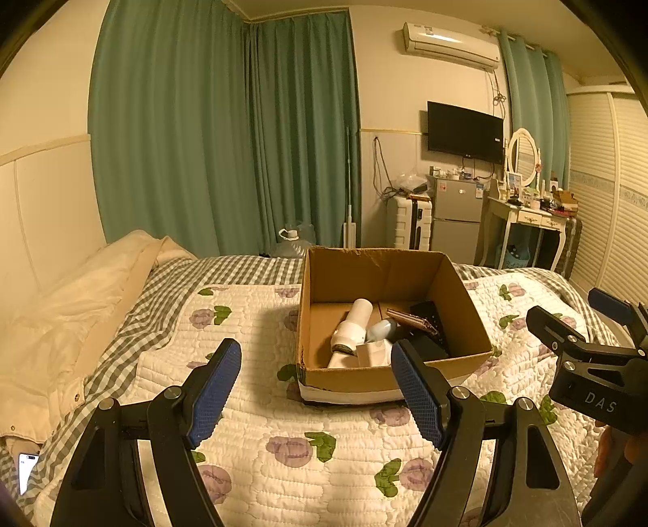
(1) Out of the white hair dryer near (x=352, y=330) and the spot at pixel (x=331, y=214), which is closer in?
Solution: the white hair dryer near (x=352, y=330)
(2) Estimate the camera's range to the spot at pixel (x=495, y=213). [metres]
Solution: 1.598 m
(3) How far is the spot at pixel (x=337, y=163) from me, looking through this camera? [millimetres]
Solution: 1990 mm
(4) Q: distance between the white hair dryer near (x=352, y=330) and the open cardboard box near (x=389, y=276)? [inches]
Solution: 4.6 in
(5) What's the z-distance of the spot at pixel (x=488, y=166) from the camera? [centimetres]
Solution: 162.3 cm
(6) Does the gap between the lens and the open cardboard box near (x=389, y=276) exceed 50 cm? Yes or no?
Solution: no
